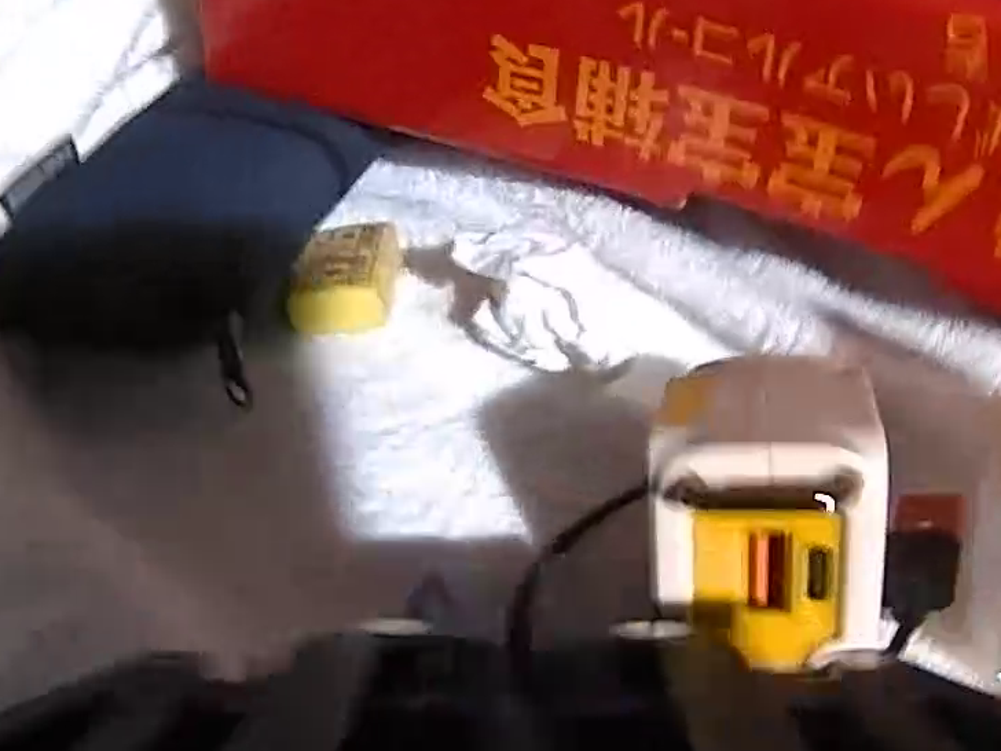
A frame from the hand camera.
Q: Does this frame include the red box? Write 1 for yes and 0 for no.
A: 1
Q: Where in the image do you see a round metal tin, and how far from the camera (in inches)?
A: Can't see any round metal tin
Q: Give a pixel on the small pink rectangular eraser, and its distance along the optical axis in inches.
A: No small pink rectangular eraser in view
